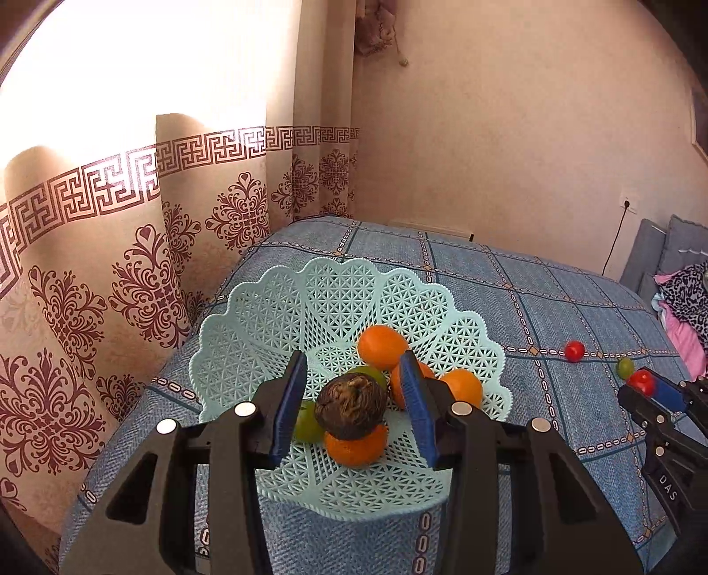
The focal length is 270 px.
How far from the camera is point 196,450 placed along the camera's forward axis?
6.2 cm

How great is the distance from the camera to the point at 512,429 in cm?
6.9

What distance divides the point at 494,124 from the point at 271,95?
0.994 meters

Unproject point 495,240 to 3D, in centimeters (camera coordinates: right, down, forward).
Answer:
(71.6, -24.4, 119.7)

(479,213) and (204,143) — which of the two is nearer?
(204,143)

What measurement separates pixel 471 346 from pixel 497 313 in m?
0.128

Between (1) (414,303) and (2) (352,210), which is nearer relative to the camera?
(1) (414,303)

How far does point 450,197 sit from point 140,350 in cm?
124.0

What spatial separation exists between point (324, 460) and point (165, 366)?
0.167 meters

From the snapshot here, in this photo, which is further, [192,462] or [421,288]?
[421,288]

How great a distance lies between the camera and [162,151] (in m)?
0.264

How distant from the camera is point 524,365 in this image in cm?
23.7

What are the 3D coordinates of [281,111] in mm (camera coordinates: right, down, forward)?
(-134, -344, 432)

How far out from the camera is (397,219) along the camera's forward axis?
49.08 inches

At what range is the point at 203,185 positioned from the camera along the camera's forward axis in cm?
34.5

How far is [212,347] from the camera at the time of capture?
0.167 meters

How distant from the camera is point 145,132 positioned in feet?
0.500
